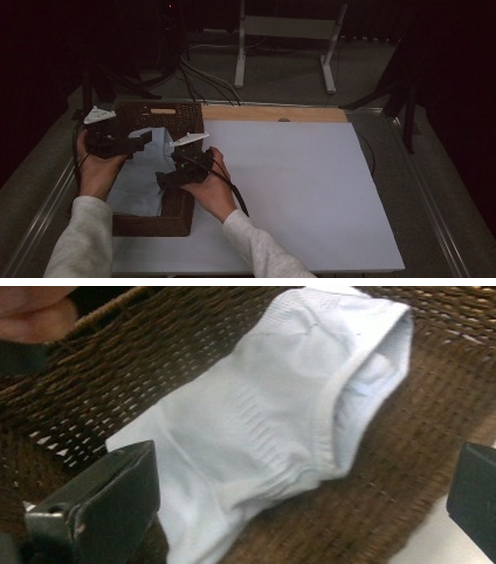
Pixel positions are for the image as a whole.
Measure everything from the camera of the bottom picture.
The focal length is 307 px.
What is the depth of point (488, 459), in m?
0.075
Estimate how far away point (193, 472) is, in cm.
23.9
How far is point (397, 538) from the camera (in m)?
0.155
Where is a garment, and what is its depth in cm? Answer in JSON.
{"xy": [277, 423], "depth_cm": 22.0}
